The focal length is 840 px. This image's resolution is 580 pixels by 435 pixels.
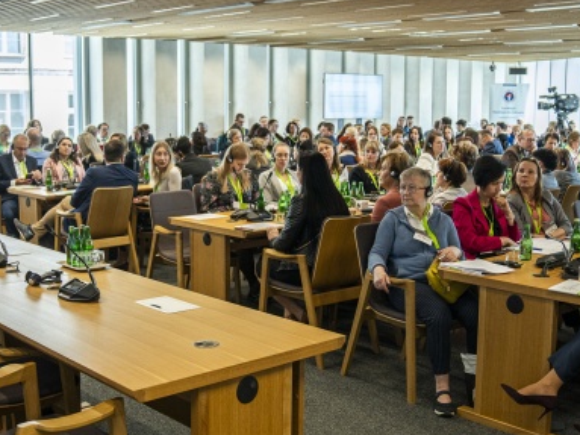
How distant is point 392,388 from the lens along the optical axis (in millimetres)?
4850

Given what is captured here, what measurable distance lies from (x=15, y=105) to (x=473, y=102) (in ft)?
46.2

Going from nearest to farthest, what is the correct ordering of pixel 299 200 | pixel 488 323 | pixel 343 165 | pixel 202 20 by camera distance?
pixel 488 323
pixel 299 200
pixel 343 165
pixel 202 20

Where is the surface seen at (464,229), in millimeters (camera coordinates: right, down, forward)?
(1026, 72, 5015)

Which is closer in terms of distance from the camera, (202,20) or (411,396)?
(411,396)

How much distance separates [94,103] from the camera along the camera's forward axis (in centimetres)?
1616

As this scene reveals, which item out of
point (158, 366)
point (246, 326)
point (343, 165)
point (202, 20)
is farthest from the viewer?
point (202, 20)

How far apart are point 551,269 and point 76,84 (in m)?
13.4

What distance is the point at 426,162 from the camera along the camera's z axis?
9846 millimetres

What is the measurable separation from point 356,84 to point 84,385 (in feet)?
56.9

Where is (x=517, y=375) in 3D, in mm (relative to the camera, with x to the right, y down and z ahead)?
(1102, 765, 4138)

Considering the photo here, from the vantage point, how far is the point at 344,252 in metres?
5.34

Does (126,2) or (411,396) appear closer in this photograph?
(411,396)

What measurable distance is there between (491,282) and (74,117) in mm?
13370

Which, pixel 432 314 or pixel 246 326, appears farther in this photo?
pixel 432 314

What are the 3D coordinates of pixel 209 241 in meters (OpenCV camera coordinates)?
(-0.58, 0.18, 6.09)

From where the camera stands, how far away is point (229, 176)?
7.26 m

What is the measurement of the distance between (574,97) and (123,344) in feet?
61.5

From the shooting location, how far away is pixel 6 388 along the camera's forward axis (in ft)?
10.6

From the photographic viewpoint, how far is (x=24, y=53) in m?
15.6

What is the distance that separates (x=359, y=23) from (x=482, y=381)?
927 centimetres

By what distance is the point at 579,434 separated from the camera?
4.23m

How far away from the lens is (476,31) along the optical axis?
46.7 ft
